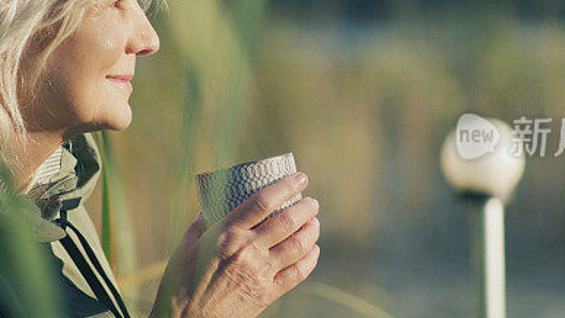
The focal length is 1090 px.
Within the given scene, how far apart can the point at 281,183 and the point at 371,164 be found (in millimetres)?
6102

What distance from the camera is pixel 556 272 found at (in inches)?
288

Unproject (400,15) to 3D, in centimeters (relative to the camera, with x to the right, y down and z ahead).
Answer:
(93, -114, 874)

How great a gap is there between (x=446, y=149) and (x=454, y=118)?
524 cm

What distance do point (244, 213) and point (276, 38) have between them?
21.2 feet

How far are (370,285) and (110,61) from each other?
19.3 ft

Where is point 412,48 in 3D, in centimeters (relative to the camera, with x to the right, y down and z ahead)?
(96, -82, 823)

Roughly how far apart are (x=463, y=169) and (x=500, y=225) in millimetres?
156

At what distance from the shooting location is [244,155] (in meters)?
2.64

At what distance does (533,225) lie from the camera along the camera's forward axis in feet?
24.6

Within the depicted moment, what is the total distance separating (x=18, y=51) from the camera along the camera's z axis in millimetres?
1204

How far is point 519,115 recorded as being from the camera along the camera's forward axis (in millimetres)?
7660

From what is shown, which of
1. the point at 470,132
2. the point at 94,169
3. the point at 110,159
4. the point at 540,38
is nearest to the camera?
the point at 110,159

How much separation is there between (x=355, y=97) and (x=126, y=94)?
6.04 meters

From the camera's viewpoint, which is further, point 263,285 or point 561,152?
point 561,152

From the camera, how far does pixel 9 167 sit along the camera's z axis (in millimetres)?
1221

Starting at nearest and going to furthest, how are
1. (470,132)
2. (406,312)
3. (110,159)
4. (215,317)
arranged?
(215,317) < (110,159) < (470,132) < (406,312)

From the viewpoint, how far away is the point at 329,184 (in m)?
7.06

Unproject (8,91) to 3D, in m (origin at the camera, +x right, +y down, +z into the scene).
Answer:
(-0.31, -0.08, 1.22)

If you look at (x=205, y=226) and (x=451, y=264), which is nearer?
(x=205, y=226)

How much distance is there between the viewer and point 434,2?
32.5 metres

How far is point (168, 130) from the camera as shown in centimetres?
603

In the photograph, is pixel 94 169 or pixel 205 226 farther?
pixel 94 169
